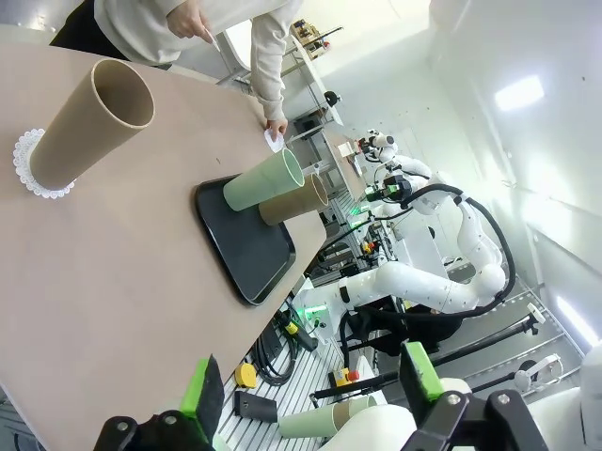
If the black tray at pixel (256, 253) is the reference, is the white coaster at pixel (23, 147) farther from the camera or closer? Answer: closer
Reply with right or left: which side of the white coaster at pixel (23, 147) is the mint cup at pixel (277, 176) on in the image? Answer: right
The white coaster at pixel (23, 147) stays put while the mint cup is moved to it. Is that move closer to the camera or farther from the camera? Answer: closer
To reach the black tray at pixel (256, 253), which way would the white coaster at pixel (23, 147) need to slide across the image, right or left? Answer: right
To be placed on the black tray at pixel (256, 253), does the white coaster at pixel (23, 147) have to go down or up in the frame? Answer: down
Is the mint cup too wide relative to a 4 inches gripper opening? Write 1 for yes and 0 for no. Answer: 0
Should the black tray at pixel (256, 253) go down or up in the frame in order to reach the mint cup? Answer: up
